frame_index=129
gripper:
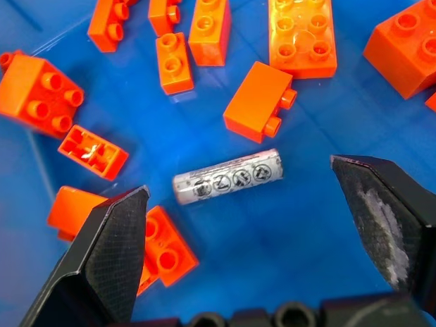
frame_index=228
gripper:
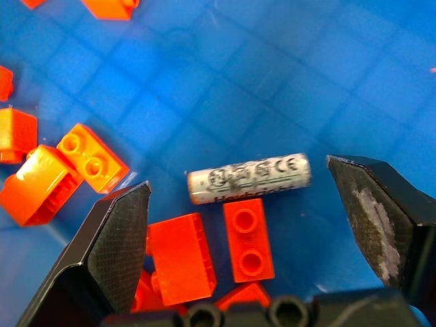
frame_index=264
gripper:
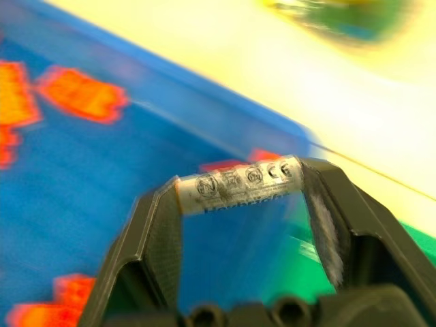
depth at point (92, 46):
22 centimetres
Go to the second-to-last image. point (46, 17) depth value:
15 centimetres
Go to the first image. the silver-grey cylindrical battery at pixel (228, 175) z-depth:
12 centimetres
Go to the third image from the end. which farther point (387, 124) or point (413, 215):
point (387, 124)
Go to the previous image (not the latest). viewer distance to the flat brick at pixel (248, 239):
11 centimetres
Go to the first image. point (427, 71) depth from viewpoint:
11 centimetres
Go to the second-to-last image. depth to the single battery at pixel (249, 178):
11 centimetres
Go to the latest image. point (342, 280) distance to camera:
7 centimetres
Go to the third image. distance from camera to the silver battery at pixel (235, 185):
10 centimetres
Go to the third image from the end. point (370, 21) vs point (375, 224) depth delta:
7 centimetres
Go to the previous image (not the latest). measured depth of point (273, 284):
11 centimetres
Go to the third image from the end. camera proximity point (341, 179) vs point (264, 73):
point (341, 179)
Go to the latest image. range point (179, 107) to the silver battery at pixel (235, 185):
13 centimetres
